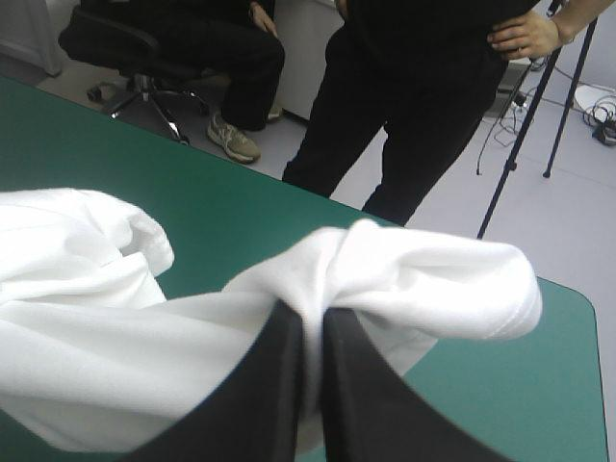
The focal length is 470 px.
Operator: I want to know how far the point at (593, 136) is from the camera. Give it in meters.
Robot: around 2.493 m
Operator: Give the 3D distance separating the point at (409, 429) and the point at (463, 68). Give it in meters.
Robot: around 0.990 m
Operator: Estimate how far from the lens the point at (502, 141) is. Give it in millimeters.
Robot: around 2357 mm
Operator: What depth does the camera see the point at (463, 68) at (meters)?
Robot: around 0.958 m
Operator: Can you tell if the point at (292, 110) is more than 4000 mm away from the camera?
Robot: no
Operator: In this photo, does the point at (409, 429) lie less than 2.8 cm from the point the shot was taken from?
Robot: no
